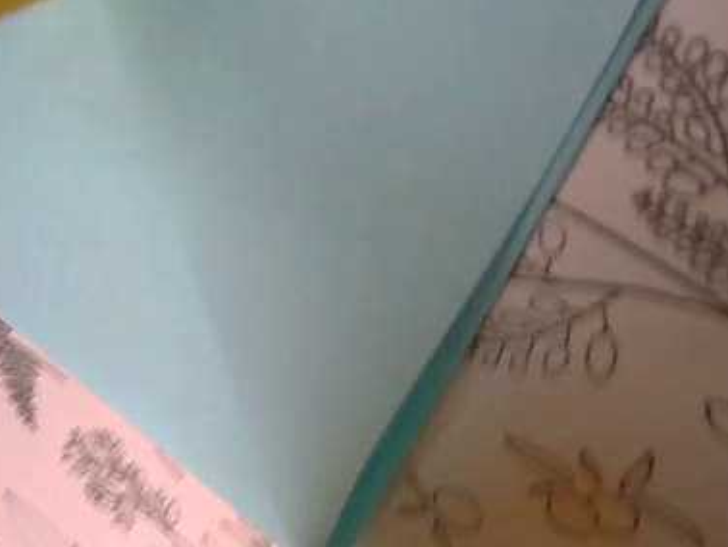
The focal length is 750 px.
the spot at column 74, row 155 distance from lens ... 9.2 centimeters
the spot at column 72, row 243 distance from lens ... 9.8 centimeters
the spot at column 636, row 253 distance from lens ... 6.5 centimeters
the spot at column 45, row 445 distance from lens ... 11.9 centimeters
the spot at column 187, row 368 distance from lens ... 9.6 centimeters
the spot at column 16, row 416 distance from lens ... 12.1 centimeters
